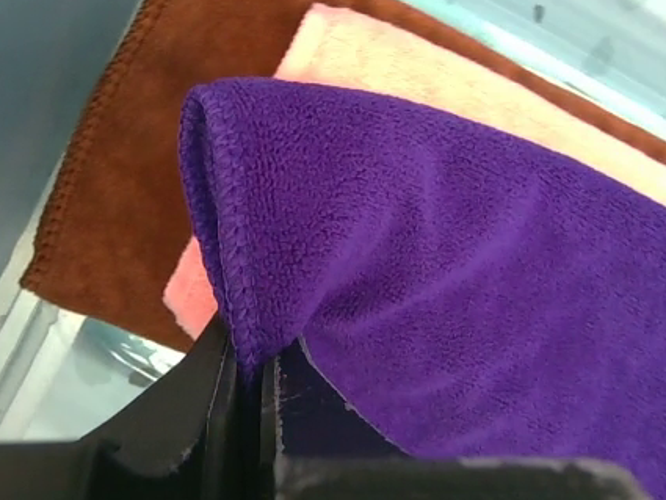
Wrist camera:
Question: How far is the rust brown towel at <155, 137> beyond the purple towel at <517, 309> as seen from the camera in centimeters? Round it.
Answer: 3

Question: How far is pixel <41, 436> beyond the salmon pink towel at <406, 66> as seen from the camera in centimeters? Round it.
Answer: 6

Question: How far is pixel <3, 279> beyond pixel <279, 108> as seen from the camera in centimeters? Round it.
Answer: 10

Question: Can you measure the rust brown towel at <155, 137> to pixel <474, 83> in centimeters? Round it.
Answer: 11

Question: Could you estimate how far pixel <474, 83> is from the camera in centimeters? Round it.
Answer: 20

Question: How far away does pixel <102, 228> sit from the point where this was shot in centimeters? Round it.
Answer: 21

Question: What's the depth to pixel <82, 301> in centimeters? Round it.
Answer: 21

